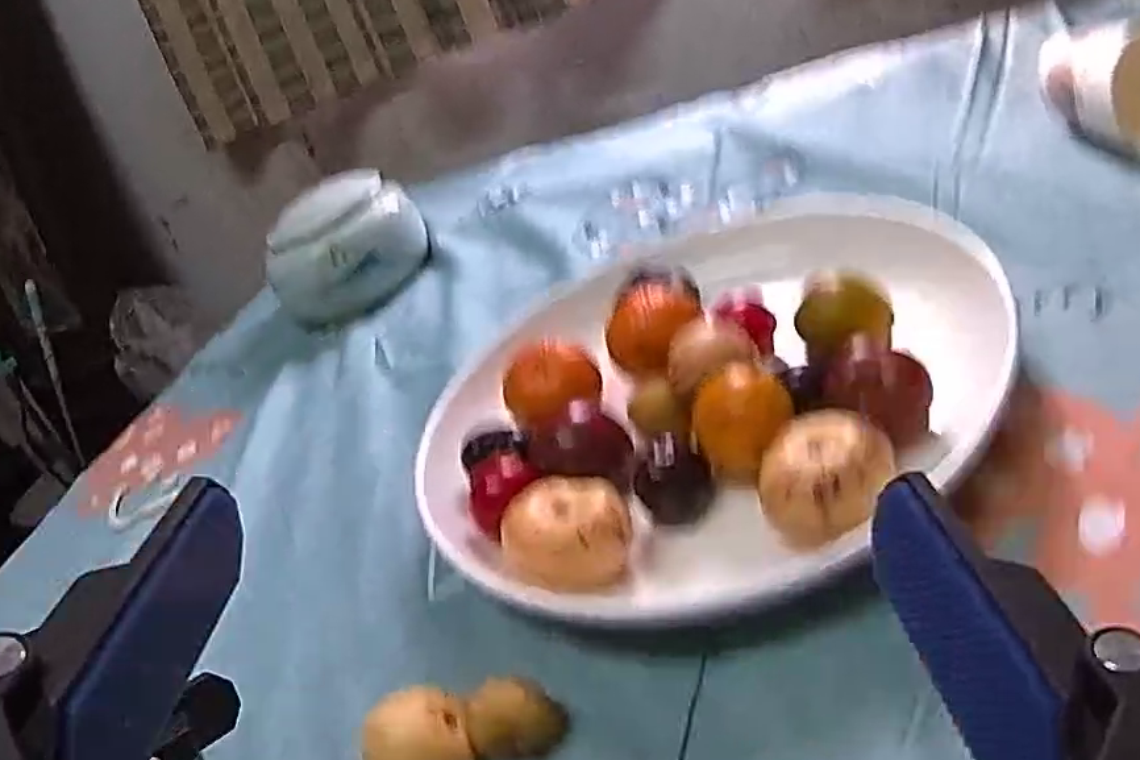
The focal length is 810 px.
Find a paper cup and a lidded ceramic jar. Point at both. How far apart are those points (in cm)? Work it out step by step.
Paper cup: at (1134, 88), depth ≈ 33.4 cm
Lidded ceramic jar: at (345, 239), depth ≈ 60.6 cm
Gap in the image plane ≈ 46.5 cm
Depth gap = 60.6 - 33.4 = 27.2 cm
Straight-line distance = sqrt(gap in the image plane^2 + depth gap^2) = sqrt(46.5^2 + 27.2^2) = 53.9 cm
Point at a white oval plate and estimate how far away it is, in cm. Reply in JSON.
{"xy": [966, 268], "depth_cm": 30.8}
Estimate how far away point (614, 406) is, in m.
0.374
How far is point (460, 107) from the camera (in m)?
1.302
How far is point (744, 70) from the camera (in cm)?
113.4
